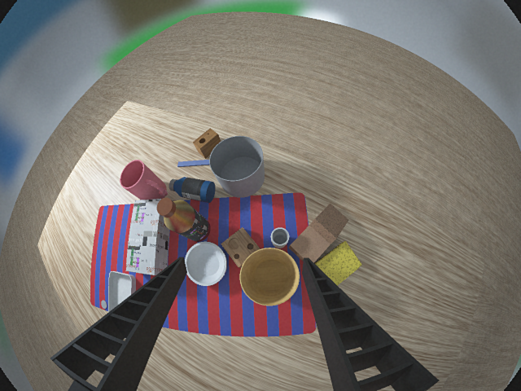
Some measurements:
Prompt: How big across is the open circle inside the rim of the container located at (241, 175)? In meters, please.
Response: 0.11

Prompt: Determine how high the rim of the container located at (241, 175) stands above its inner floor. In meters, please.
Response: 0.08

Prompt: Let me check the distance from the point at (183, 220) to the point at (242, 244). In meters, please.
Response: 0.13

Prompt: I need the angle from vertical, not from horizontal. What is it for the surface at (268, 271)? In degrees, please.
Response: 90

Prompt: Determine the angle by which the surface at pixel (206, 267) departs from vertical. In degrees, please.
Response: 90

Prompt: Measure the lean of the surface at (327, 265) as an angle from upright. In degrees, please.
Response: 90

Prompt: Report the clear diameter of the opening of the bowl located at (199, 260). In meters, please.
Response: 0.08

